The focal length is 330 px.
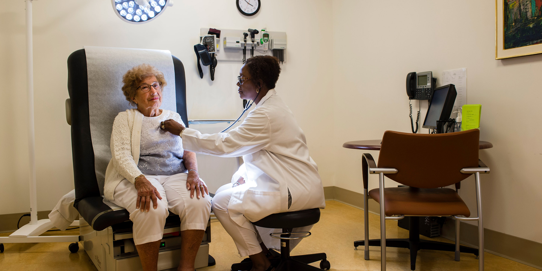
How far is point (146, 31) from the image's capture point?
114 inches

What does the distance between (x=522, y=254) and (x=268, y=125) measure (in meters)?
1.72

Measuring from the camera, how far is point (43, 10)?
104 inches

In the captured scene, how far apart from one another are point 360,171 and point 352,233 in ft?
2.50

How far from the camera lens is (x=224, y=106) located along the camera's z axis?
316cm

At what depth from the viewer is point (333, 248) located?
2.23m

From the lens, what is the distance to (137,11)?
2.16 m

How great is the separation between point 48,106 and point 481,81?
126 inches

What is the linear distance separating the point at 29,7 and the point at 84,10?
503 millimetres

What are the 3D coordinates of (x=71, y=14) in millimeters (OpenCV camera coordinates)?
(-1628, -989, 2695)

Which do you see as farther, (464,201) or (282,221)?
(464,201)

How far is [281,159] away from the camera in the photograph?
1613 millimetres

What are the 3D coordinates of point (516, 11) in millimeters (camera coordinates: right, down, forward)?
(1428, -723, 1920)

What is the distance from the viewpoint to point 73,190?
6.59 feet

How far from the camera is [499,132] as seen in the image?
205 centimetres

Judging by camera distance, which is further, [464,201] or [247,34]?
[247,34]

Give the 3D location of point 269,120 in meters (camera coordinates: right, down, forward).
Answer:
(-0.01, -0.07, 1.59)

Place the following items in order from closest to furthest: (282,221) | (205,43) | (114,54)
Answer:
(282,221) → (114,54) → (205,43)

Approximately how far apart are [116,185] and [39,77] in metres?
1.60

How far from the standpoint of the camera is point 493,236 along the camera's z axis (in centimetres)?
210

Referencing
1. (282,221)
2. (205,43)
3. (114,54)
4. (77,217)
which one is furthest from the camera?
(205,43)

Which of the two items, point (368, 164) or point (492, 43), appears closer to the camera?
point (368, 164)

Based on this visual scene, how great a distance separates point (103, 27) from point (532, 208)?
3.33m
